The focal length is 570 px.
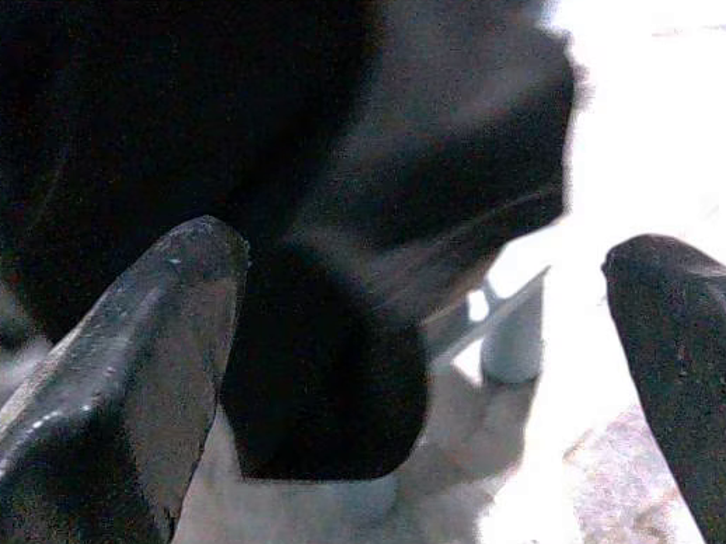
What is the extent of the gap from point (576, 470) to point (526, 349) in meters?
0.14

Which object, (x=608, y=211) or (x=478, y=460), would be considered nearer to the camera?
(x=478, y=460)

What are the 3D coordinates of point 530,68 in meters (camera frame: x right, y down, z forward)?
(0.061, -0.074, 0.197)

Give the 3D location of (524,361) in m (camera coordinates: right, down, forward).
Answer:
(0.195, 0.107, 0.673)

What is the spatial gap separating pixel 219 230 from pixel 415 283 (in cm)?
9.7

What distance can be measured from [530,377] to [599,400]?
8.4 centimetres

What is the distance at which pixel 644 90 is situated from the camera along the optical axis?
922 millimetres

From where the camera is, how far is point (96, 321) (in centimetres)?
6.7

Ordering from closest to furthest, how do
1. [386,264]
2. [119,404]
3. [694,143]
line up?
[119,404] → [386,264] → [694,143]

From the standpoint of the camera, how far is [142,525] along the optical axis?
0.07 metres

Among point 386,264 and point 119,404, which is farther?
point 386,264

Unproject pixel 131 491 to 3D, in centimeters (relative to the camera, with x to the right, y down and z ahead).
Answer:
(-2.5, 2.4, 6.3)

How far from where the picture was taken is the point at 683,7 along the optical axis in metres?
1.01

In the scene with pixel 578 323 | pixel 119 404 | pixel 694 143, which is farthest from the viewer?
pixel 694 143

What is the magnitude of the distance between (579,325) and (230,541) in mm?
498

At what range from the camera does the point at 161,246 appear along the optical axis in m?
0.08

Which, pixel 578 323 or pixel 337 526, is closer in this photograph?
pixel 337 526

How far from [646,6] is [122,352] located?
1.23m

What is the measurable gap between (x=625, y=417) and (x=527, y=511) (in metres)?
0.16

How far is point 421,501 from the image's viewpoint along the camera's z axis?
0.65 metres

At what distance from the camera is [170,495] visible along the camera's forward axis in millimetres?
73

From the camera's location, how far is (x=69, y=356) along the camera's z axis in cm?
6.3

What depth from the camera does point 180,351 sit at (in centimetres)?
7.1
